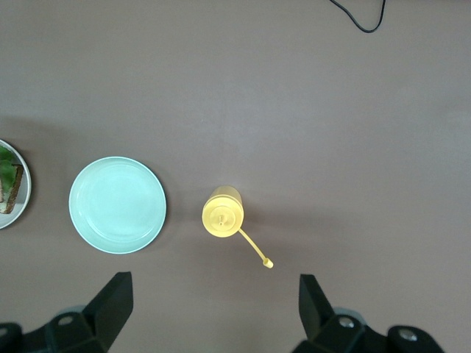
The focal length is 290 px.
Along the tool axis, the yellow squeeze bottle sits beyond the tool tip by 255 millimeters.
